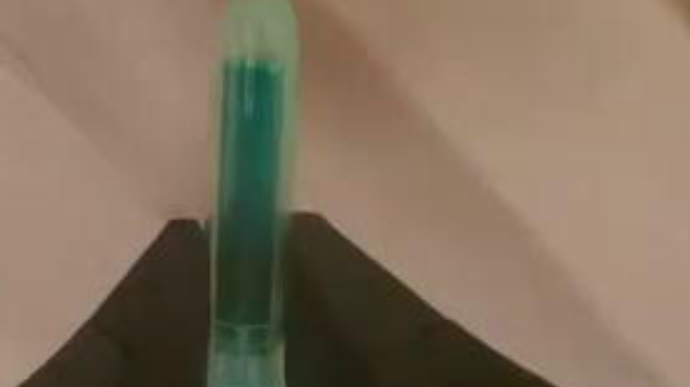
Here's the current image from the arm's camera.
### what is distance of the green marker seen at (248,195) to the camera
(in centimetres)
10.0 centimetres

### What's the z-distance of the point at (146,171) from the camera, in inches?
6.1 inches

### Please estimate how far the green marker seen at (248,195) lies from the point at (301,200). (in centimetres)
6.0 centimetres

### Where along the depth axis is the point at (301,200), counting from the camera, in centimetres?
16.0 centimetres

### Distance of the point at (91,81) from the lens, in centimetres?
14.7 centimetres

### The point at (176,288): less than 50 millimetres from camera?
no

